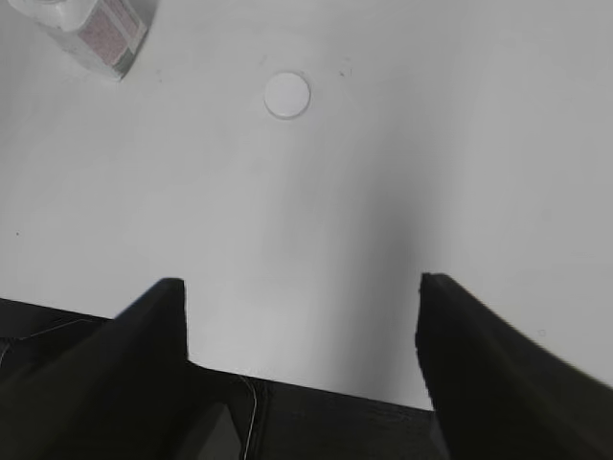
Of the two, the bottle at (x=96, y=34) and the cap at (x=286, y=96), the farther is the cap.
